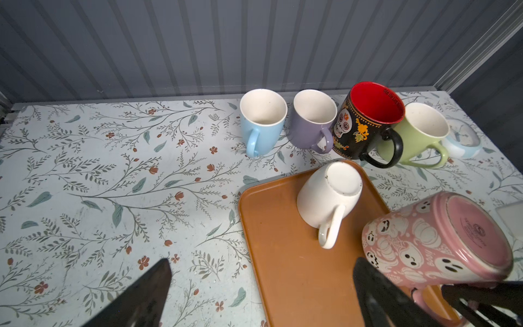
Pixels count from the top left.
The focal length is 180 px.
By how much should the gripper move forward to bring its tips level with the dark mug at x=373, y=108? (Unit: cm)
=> 33.4 cm.
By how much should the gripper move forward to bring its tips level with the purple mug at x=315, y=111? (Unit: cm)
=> 33.9 cm.
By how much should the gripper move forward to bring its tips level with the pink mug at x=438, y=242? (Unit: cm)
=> 6.9 cm.
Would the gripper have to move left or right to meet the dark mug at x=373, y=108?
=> Right.
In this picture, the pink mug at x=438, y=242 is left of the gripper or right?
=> Right.
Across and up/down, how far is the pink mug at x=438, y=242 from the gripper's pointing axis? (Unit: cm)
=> 18.1 cm to the right, then 6.2 cm down.
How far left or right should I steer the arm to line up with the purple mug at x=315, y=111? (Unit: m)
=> 0.120 m to the right.
